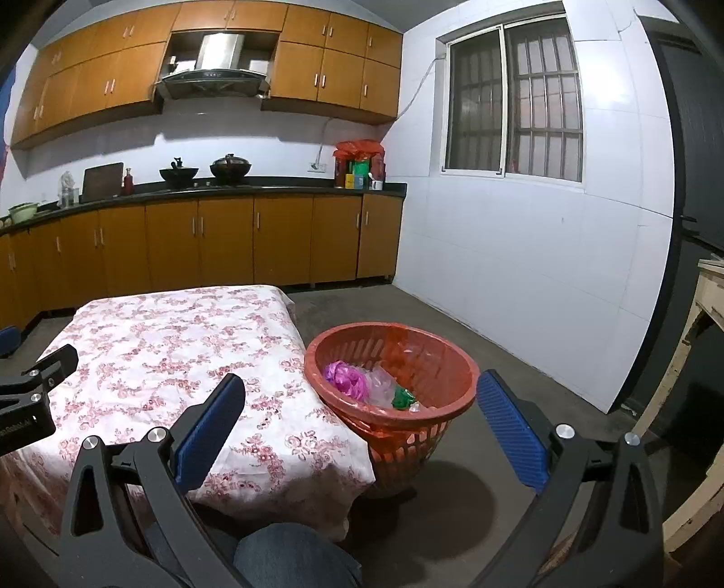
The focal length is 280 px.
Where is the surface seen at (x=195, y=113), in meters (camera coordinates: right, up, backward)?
(-1.329, 1.445, -1.583)

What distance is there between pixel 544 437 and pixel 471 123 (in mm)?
2176

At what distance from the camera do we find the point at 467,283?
1.658 m

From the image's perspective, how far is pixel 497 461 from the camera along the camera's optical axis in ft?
2.330

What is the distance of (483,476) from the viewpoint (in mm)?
658

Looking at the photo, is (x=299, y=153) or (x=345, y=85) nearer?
(x=345, y=85)

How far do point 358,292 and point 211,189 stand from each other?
1.300 meters

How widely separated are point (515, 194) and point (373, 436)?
4.740 ft

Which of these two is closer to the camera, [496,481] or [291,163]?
[496,481]

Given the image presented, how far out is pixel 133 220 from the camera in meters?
1.263

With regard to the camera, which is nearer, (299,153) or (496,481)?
(496,481)

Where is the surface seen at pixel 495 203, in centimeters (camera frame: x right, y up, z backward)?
(75.8, 51.5, -139.7)

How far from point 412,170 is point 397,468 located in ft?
6.782

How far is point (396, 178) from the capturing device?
2180 millimetres

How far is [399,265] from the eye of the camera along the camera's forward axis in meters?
2.281

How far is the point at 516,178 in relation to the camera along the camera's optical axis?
4.204ft

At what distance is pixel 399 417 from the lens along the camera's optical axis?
29.5 cm

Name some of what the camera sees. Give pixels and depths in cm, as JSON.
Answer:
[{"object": "orange-red basket", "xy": [452, 362], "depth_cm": 47.3}]
